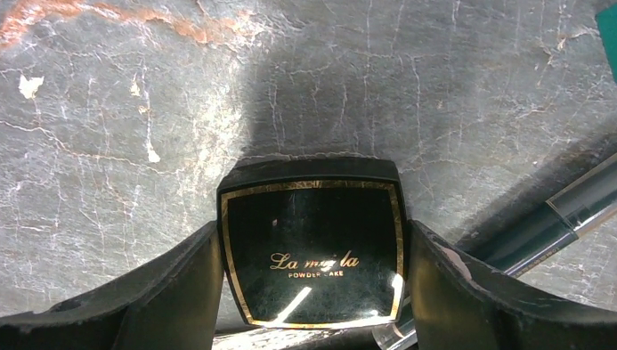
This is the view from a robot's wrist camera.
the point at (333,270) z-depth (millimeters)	137
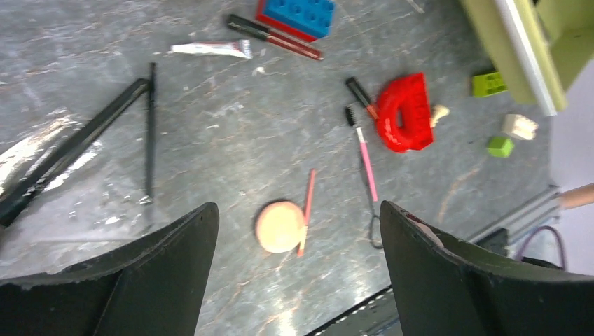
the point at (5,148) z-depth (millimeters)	225
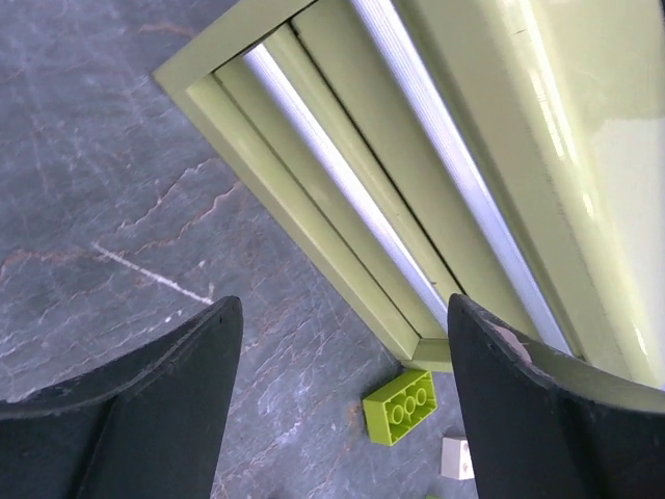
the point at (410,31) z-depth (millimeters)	160
